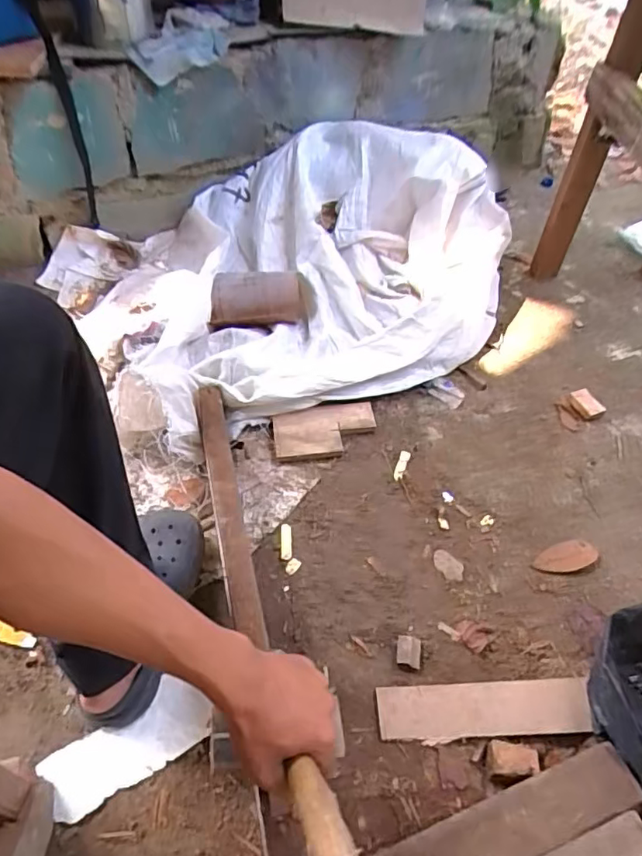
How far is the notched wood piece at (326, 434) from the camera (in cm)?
95.5
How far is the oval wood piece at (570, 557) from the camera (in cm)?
82.5
